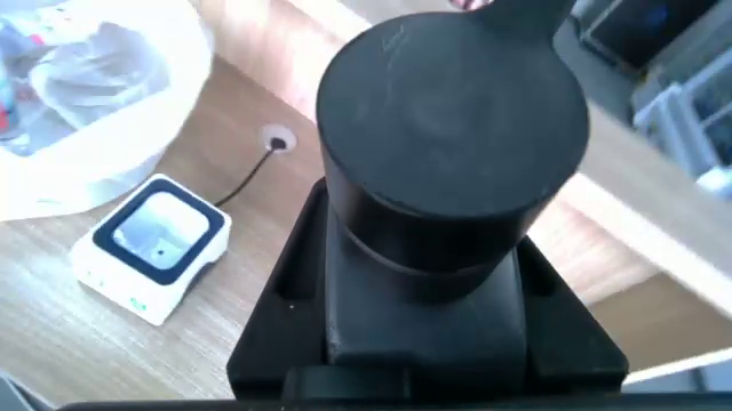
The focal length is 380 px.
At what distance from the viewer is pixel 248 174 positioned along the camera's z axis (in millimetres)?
425

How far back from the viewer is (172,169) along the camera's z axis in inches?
15.71

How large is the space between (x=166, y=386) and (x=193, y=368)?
0.022m

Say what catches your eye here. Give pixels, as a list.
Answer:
- black can [452,126]

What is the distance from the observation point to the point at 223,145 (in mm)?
436

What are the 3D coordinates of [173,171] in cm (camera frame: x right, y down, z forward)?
(-20.4, -3.5, 39.7)

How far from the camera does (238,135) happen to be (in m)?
0.451

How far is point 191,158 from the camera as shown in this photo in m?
0.412

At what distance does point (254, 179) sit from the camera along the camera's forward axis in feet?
1.389

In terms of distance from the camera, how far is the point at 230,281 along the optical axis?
13.90 inches

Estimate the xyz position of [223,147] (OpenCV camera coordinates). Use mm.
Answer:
(-164, -66, 434)

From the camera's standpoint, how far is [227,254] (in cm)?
36.8
